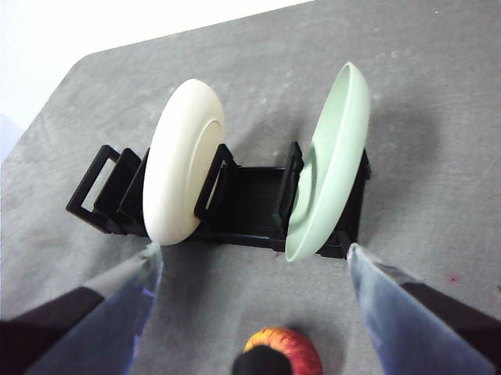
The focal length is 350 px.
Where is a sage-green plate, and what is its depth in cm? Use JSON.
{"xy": [333, 159], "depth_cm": 25.3}
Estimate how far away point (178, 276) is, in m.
0.462
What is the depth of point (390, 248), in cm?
37.5
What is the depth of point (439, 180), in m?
0.393
